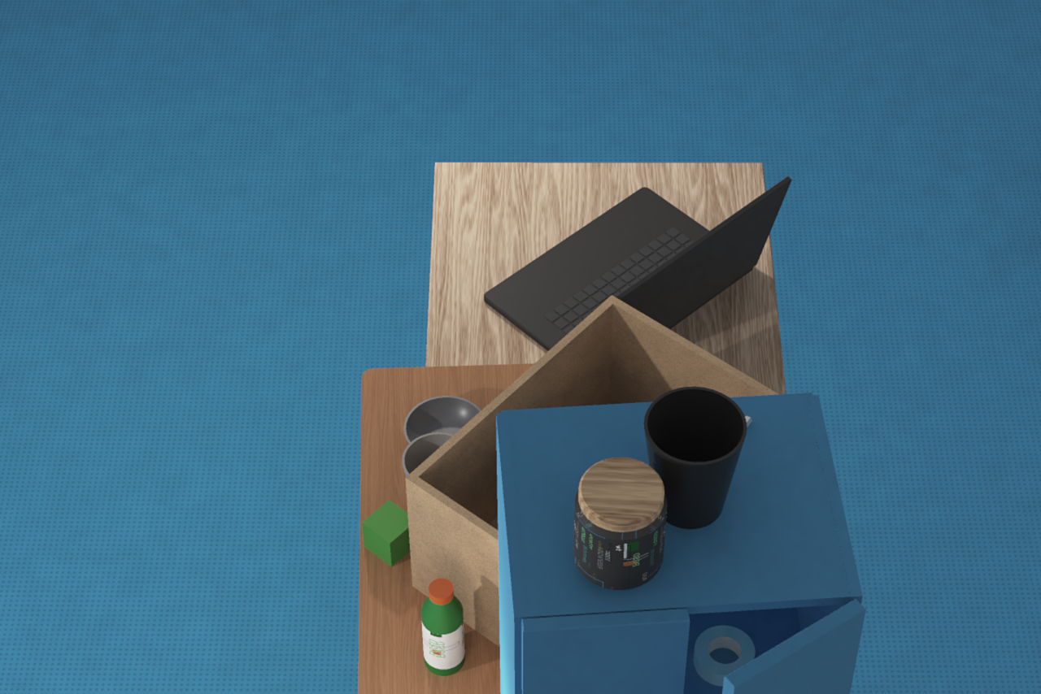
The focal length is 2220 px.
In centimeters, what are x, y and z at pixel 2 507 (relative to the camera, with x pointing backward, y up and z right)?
(-406.4, -29.4, -94.8)

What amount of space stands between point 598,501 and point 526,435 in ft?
0.637

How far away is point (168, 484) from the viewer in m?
4.099

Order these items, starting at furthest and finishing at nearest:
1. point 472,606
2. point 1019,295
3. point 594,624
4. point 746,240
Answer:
point 1019,295
point 746,240
point 472,606
point 594,624

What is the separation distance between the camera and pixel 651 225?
10.738 ft

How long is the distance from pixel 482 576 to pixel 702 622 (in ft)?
1.767

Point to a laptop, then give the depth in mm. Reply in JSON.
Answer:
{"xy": [631, 255], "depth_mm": 3229}

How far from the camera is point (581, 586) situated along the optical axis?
1.946m

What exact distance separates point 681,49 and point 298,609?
169.7 centimetres

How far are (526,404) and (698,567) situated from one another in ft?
2.900

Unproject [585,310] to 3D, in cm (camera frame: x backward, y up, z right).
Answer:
(-315.5, 5.1, 9.3)

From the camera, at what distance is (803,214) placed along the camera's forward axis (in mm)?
4577

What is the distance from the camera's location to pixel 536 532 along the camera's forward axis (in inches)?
78.20

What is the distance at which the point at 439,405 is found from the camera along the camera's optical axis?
3.025 metres

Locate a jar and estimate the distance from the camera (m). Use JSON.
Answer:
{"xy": [620, 523], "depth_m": 1.872}

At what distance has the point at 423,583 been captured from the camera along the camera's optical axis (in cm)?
281.9

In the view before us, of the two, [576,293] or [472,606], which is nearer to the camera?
[472,606]

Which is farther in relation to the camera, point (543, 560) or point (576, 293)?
point (576, 293)

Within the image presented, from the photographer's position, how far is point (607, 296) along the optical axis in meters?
3.176
